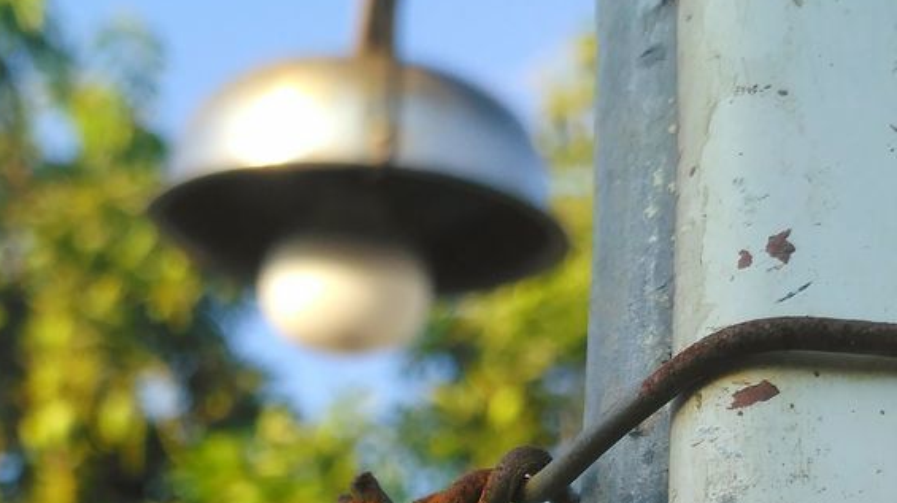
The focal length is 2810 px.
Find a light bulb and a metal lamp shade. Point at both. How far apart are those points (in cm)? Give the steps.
Light bulb: pixel (345, 292), depth ≈ 175.0 cm
Metal lamp shade: pixel (362, 170), depth ≈ 163.5 cm
Offset across the image ≈ 5.8 cm
Depth offset = 175.0 - 163.5 = 11.5 cm
Distance = sqrt(offset across the image^2 + depth offset^2) = sqrt(5.8^2 + 11.5^2) = 12.9 cm
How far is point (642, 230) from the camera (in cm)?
108.1
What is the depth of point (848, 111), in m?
1.026
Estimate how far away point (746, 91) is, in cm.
103.1
